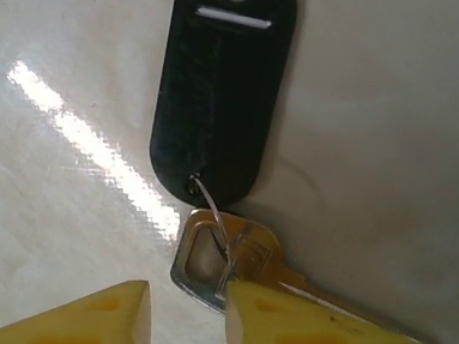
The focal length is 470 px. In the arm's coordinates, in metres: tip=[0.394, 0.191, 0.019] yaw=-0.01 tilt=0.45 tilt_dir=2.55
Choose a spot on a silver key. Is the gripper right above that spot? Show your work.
Silver key: pixel (216, 267)
Spot straight below the gripper: (200, 287)
Offset right in the picture ~ 0.004 m
Offset up in the picture ~ 0.005 m
Picture right, in the arm's axes = (cos(yaw), sin(yaw)) = (cos(-0.01), sin(-0.01)) = (1.000, -0.010)
Picture up, in the arm's axes = (-sin(yaw), cos(yaw)) = (0.010, 1.000)
Move = offset right * picture right + offset up * picture up = 0.004 * (1.000, -0.010) + 0.005 * (0.010, 1.000) = (0.004, 0.005) m
Target = tip + move = (0.394, 0.191) + (0.004, 0.005) = (0.398, 0.196) m
Distance to move = sqrt(0.004**2 + 0.005**2) = 0.006 m
Lined up (within 0.02 m)? 0.006 < 0.02, so yes
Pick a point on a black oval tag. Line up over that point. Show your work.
Black oval tag: pixel (224, 91)
Spot straight below the gripper: (200, 287)
Offset right in the picture ~ 0.006 m
Offset up in the picture ~ 0.042 m
Picture right, in the arm's axes = (cos(yaw), sin(yaw)) = (cos(-0.01), sin(-0.01)) = (1.000, -0.010)
Picture up, in the arm's axes = (-sin(yaw), cos(yaw)) = (0.010, 1.000)
Move = offset right * picture right + offset up * picture up = 0.006 * (1.000, -0.010) + 0.042 * (0.010, 1.000) = (0.006, 0.042) m
Target = tip + move = (0.394, 0.191) + (0.006, 0.042) = (0.400, 0.233) m
Distance to move = sqrt(0.006**2 + 0.042**2) = 0.042 m
Lined up before the move (within 0.02 m)? 0.042 >= 0.02, so no
